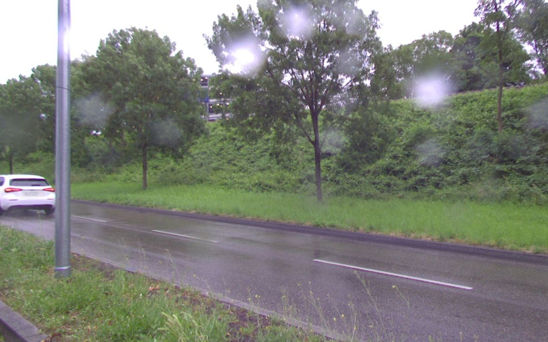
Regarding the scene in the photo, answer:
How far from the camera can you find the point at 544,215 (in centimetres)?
1129

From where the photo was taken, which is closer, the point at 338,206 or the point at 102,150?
the point at 338,206

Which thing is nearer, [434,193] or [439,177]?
[434,193]

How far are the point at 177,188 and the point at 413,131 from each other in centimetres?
1473

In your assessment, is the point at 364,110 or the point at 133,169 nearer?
the point at 364,110

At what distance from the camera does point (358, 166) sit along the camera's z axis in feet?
51.1

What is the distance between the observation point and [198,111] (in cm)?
2966

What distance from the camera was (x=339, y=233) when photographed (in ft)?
37.1

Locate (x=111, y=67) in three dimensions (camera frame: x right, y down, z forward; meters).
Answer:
(-9.23, -5.78, 25.49)

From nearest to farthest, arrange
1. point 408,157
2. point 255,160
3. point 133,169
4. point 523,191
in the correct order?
point 523,191, point 408,157, point 255,160, point 133,169

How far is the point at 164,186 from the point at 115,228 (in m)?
17.6

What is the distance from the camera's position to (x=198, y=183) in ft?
91.7

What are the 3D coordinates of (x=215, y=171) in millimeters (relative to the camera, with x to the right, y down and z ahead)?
(-4121, 48, 31423)

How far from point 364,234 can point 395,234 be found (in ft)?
2.84

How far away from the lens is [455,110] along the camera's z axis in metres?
23.7

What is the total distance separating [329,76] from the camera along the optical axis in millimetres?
17494

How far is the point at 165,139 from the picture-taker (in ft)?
83.7

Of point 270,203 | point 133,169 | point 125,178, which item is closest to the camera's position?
point 270,203

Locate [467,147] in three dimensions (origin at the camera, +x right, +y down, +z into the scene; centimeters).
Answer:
(930, -111, 1989)

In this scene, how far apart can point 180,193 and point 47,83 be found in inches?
838

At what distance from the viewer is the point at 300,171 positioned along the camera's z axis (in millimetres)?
23936

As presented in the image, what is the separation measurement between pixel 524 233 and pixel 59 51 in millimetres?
8842

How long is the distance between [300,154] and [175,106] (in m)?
10.1
